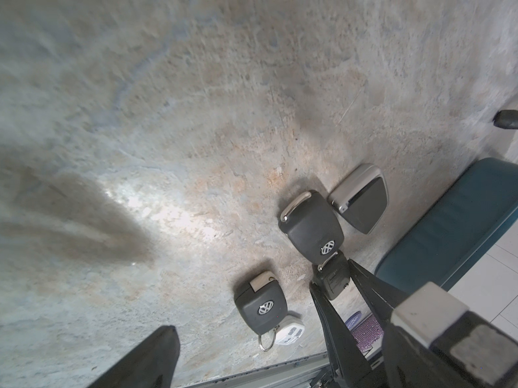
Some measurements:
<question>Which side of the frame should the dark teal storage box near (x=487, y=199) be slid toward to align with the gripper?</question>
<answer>left</answer>
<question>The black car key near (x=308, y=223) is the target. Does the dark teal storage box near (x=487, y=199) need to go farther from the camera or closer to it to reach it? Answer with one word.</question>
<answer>closer</answer>
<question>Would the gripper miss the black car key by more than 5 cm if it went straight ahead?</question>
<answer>no</answer>
